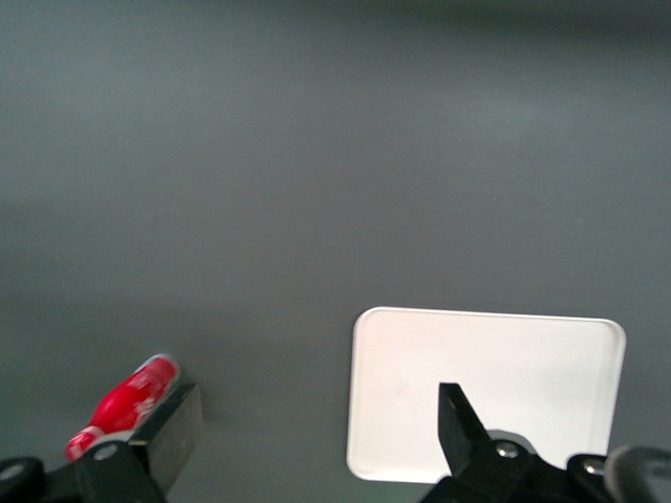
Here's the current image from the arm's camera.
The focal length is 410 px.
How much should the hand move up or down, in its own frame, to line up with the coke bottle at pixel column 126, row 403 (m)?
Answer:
Shift 0.163 m down.
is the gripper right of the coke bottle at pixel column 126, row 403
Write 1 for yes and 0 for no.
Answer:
1
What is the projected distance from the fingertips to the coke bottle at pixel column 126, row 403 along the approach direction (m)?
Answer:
0.293 m or so.
